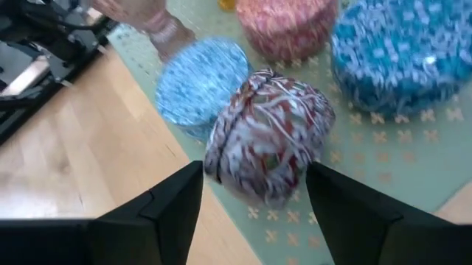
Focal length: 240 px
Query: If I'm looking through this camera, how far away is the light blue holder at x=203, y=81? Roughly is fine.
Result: About 14 cm.
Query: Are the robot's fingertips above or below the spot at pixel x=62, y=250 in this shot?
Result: Above.
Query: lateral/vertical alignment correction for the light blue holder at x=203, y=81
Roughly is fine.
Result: Left: 3 cm / up: 3 cm.
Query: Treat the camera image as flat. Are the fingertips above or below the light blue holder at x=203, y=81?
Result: Below.
